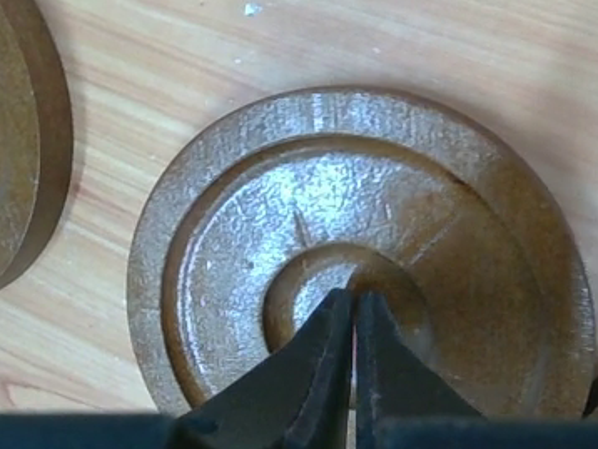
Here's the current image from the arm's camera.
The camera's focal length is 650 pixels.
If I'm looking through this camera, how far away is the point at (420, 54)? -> 5.4 in.
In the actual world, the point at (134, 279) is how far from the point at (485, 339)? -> 3.3 in.
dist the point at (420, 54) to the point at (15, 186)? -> 4.1 in.
